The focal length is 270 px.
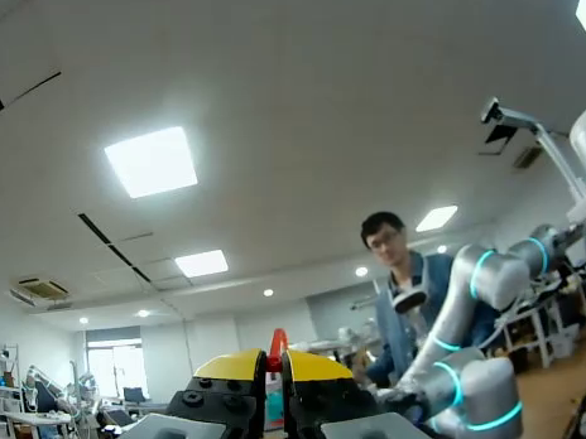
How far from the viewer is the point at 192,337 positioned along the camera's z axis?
4797 millimetres

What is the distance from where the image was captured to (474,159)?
2919 millimetres

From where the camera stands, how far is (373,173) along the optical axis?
8.724 feet

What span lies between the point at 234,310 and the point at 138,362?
8.130 ft

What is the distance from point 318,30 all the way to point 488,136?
8.485 feet

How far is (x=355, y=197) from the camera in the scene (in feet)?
9.789

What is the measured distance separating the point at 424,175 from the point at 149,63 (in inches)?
119.10

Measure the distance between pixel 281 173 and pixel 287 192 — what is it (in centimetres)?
29.6

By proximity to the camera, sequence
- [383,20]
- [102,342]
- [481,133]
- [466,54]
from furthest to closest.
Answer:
1. [102,342]
2. [481,133]
3. [466,54]
4. [383,20]

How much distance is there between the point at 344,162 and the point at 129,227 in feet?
7.034

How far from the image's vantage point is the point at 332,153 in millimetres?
2259

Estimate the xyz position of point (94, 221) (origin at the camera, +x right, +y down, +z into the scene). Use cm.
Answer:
(-184.4, -1.3, 199.4)

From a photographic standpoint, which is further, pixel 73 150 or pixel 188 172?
pixel 188 172

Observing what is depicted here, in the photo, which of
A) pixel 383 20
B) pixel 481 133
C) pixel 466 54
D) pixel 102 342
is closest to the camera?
pixel 383 20

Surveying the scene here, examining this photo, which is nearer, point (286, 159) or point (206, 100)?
point (206, 100)

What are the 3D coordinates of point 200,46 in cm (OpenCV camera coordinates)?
(-48.0, -94.8, 115.9)

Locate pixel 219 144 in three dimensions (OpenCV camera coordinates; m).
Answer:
(-0.527, -0.549, 1.832)

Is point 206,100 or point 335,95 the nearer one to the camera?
point 206,100

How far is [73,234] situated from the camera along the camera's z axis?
2.002 metres

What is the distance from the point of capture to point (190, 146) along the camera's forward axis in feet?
5.758

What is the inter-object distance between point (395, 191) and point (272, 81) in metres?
2.154

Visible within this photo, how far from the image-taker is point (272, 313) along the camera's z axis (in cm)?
517.9

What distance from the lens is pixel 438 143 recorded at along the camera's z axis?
2465mm
